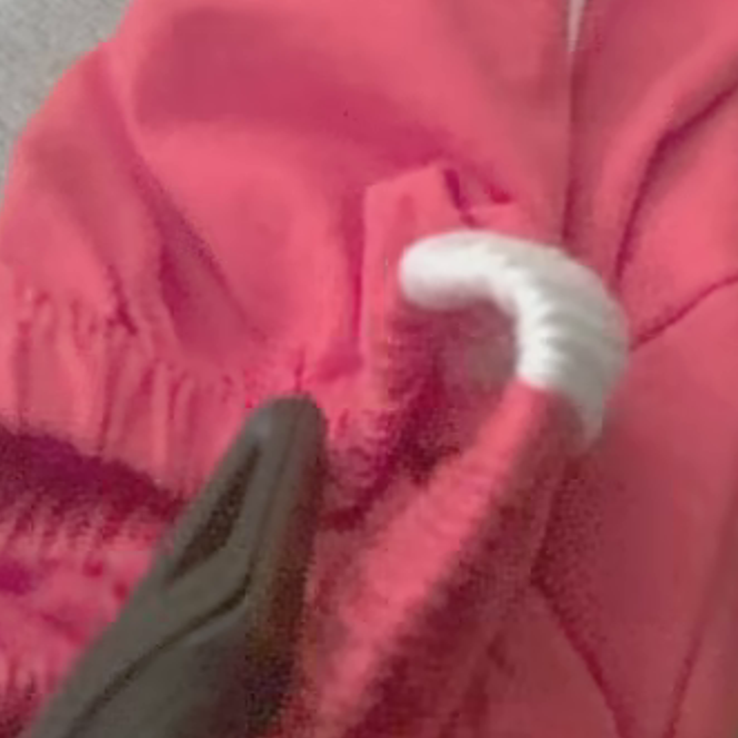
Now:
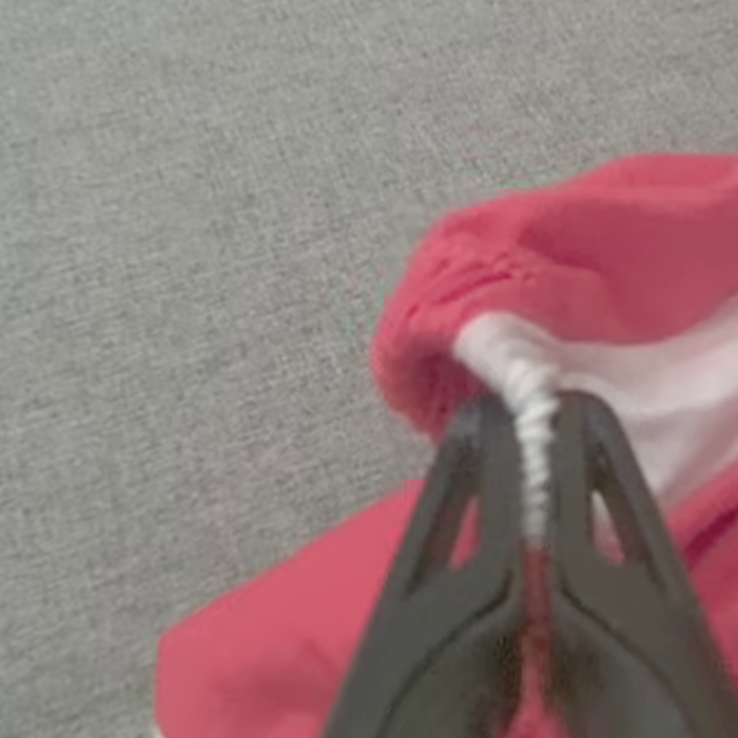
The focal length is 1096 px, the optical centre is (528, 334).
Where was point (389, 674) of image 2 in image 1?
on the gripper
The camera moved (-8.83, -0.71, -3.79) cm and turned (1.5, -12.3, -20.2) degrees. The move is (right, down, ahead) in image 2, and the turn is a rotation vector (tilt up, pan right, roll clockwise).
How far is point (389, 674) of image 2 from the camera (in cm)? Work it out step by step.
Match in image 1: it moves with the camera, so can't triangulate
Depth ~ 7.1 cm
